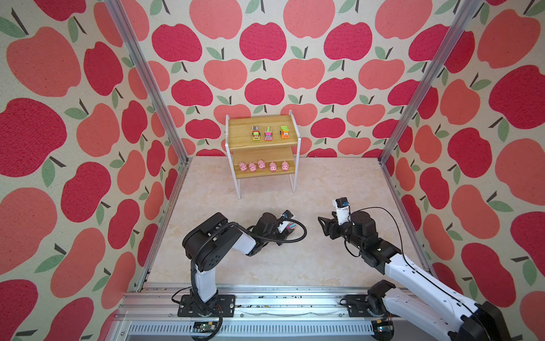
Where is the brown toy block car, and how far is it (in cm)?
(256, 134), 82.1 cm
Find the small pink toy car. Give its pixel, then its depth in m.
(268, 137), 0.824 m
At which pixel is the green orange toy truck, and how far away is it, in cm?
(284, 132), 83.2 cm
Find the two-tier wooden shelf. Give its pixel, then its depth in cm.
(257, 148), 81.6 cm
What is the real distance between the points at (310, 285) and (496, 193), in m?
0.67
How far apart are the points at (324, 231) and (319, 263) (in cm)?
18.0
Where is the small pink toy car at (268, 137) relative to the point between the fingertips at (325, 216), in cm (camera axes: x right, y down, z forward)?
-22.6, -31.6, -0.4
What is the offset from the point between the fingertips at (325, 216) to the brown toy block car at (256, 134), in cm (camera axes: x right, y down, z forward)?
-27.4, -32.7, -0.6
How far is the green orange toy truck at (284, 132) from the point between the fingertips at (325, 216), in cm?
37.2
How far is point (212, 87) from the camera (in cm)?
94.6
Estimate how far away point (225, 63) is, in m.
0.88
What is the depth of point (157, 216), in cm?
99.5
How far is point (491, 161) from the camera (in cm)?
64.2
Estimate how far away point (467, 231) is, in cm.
72.5
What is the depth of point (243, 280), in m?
0.82
